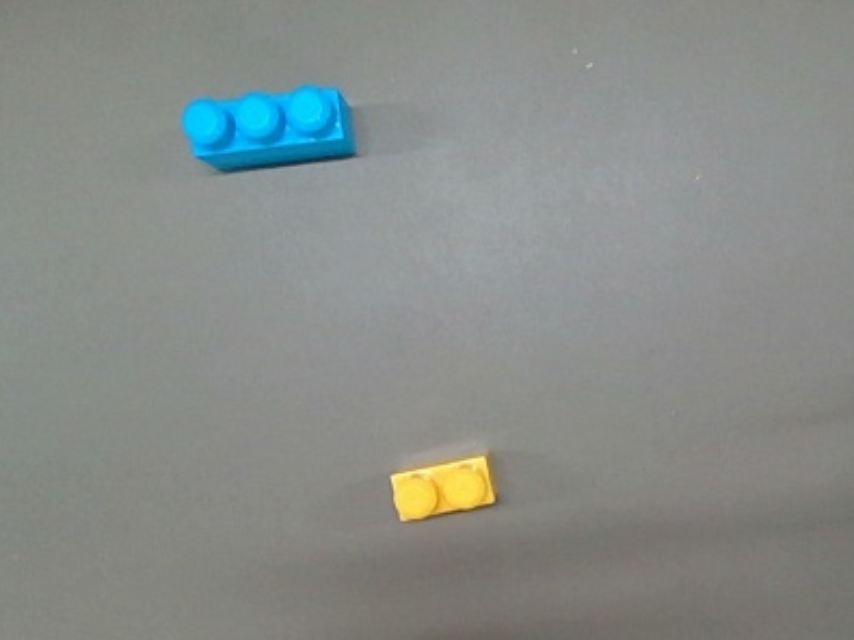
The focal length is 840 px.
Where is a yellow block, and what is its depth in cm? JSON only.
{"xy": [446, 487], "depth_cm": 53.8}
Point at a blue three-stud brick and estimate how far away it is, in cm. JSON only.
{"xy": [301, 124], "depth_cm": 50.7}
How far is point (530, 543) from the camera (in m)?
0.583
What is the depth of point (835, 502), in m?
0.580
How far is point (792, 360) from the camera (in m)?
0.569
